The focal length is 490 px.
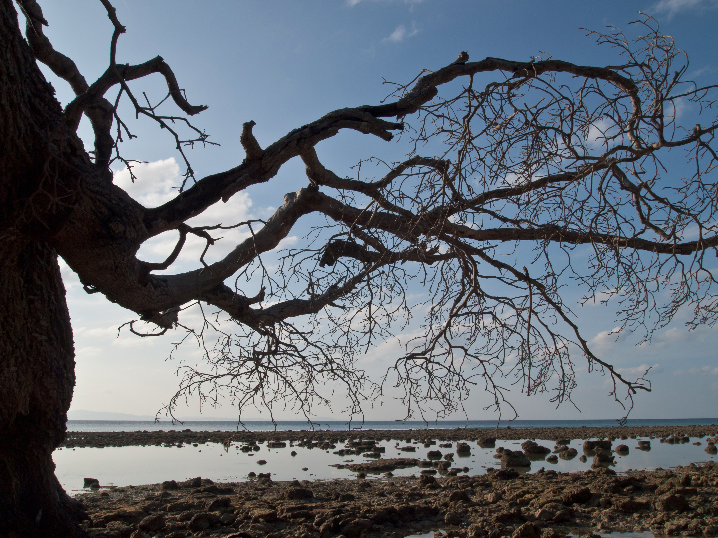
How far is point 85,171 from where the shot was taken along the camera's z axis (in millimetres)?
3647

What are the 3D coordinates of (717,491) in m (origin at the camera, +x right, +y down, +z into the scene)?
(3.86, 2.39, 5.20)

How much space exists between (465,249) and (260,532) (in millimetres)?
3238

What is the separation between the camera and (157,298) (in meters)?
4.55

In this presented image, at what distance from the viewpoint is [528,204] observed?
12.3ft

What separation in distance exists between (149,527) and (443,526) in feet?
8.93

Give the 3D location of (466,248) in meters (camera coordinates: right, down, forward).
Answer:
(1.08, -0.21, 4.87)

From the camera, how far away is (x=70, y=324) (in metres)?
4.04

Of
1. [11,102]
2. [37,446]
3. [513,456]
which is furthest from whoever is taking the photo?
[513,456]

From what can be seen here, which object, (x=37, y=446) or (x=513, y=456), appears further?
(x=513, y=456)

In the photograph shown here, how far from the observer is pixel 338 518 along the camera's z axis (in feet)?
14.5

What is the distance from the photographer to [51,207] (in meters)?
3.38

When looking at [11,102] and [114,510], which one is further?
[114,510]

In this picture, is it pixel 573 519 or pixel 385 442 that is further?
pixel 385 442

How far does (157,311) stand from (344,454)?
988 cm

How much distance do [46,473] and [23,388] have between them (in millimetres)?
793

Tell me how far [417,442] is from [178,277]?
587 inches

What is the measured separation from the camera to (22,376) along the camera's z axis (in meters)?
3.54

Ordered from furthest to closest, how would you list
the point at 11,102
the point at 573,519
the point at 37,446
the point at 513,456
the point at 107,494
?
the point at 513,456 > the point at 107,494 > the point at 573,519 > the point at 37,446 > the point at 11,102

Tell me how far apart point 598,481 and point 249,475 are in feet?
20.9

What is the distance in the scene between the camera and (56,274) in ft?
12.9

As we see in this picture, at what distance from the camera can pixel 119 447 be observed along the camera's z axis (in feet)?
59.7

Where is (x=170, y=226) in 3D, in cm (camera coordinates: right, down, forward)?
(-169, -38, 437)
